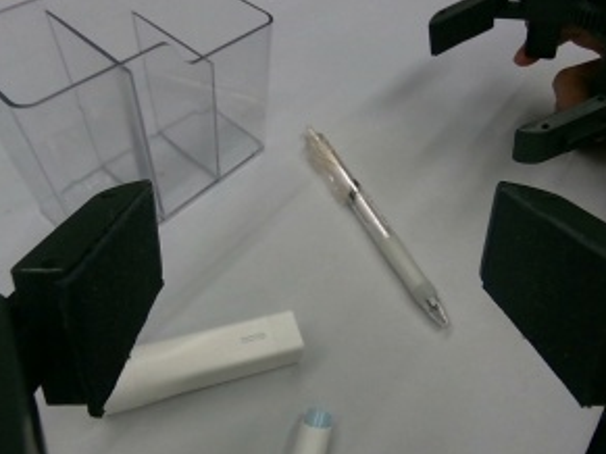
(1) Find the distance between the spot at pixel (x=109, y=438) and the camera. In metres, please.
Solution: 0.183 metres
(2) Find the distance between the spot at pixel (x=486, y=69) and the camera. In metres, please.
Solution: 0.366 metres
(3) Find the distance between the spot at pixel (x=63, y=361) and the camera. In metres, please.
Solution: 0.073 metres
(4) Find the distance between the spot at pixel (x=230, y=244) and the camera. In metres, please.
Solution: 0.245 metres
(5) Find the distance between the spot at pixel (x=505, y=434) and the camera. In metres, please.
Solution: 0.199 metres
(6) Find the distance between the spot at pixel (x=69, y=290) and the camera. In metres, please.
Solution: 0.069 metres
